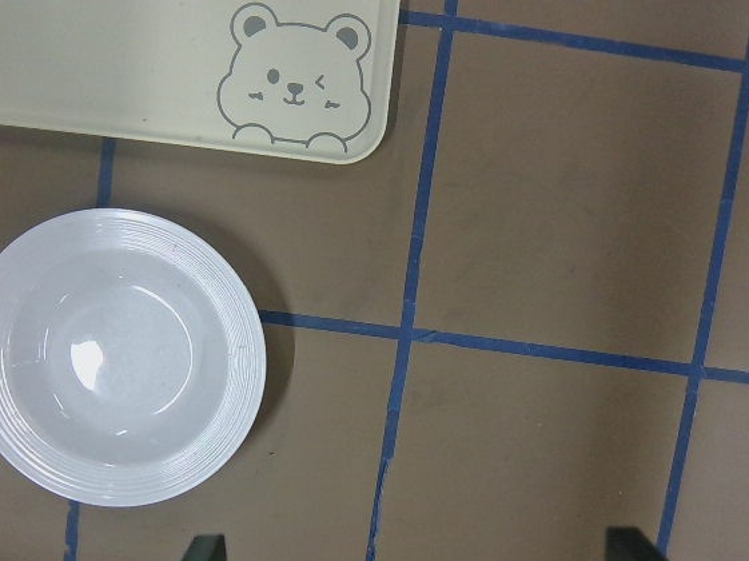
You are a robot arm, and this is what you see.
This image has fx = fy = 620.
**Work out how far left or right the plate at (115, 343) is from the claw. Use centimetres.**
20.7 cm left

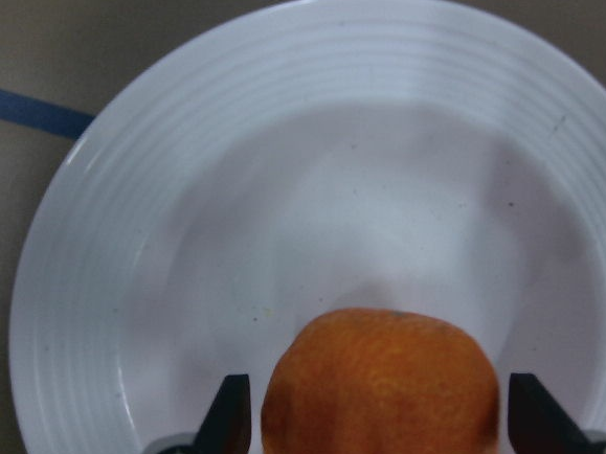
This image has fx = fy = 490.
**Work out how far left or right the plate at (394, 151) is from the claw. Use centimetres.**
0.6 cm right

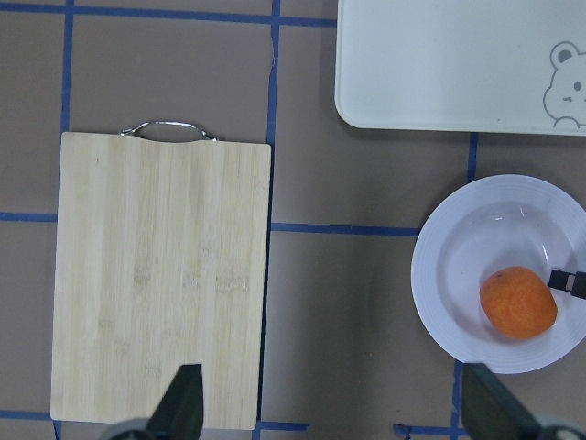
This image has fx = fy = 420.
**Work out how far left or right the plate at (505, 220) is from the claw. Use centimetres.**
22.9 cm right

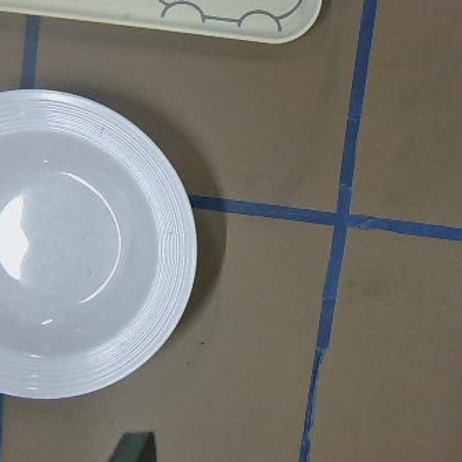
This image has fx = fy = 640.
**Work out how far left or right the plate at (39, 233) is from the claw. Use centimetres.**
20.8 cm left

